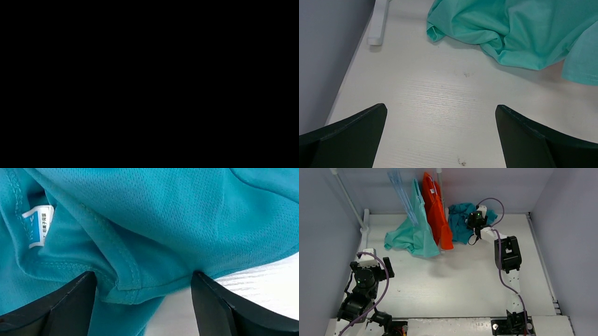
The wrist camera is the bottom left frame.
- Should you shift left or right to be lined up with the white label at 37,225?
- Looks like left.
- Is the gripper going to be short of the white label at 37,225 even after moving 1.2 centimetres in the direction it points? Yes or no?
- yes
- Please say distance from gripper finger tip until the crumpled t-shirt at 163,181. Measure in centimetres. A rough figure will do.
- About 6 centimetres straight-line.
